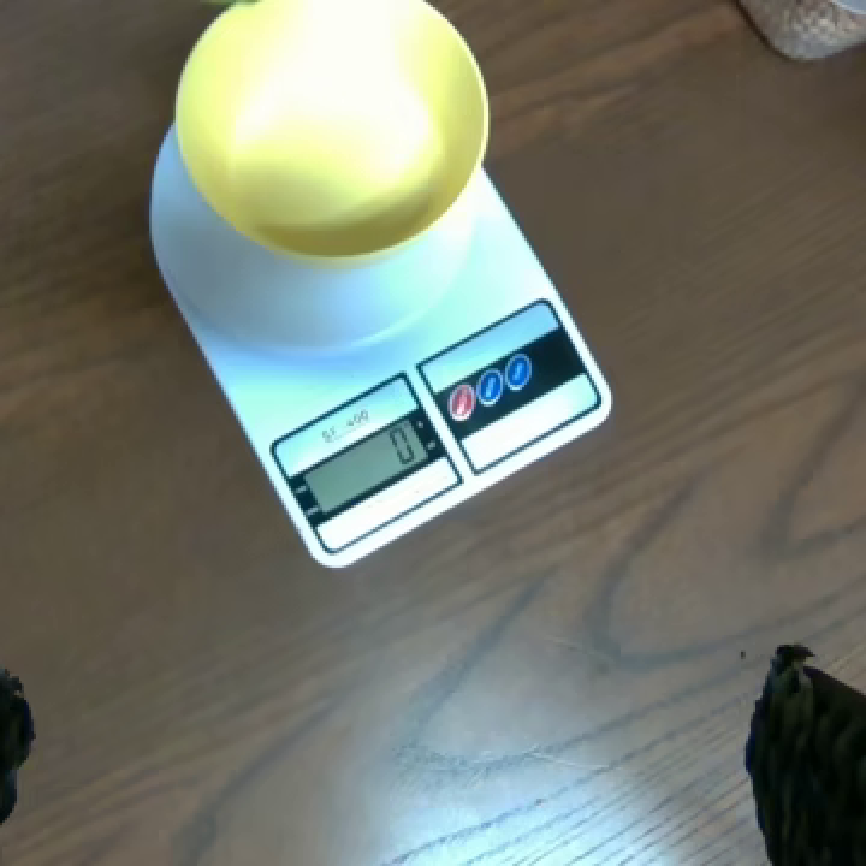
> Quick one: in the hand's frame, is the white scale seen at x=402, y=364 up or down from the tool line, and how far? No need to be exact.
Down: 5 centimetres.
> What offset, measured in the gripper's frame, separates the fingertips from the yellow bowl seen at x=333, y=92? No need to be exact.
Left: 3 centimetres, up: 6 centimetres and forward: 30 centimetres.
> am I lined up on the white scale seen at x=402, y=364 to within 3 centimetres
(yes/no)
No.
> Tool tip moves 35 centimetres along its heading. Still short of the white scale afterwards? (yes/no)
No.
